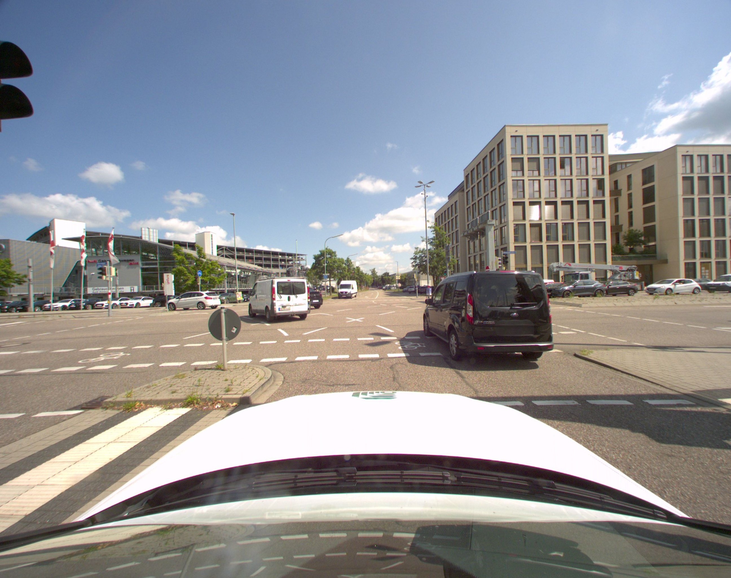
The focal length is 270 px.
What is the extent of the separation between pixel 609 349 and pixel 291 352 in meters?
7.22

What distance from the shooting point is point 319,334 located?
8.94m

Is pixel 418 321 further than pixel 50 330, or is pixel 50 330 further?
pixel 50 330

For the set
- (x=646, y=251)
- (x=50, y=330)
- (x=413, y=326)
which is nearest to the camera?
(x=413, y=326)

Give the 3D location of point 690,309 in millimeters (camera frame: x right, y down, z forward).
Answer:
(15106, 1038, 12919)

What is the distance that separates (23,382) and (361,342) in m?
6.60

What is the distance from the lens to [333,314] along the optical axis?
14.8 m

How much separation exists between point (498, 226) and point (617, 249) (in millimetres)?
23602

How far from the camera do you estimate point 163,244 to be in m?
47.1

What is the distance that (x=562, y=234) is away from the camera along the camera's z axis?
4399 centimetres

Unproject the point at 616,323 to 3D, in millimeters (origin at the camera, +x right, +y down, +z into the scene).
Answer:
(8830, 1265, 9809)

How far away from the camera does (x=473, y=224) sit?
2371cm

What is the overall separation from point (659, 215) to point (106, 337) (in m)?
72.6

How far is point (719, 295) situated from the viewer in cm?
1870

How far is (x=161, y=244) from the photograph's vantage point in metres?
47.0

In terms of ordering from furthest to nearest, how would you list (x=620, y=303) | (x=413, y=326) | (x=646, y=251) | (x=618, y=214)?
(x=618, y=214), (x=646, y=251), (x=620, y=303), (x=413, y=326)

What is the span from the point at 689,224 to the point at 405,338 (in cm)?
6518

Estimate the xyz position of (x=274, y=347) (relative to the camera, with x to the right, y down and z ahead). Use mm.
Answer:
(-2546, 1566, 7258)

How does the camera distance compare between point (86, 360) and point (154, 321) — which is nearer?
point (86, 360)

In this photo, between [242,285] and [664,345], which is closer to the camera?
[664,345]

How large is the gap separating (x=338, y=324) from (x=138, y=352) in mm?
6166

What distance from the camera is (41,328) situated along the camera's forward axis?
43.8 feet

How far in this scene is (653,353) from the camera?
5.64 m
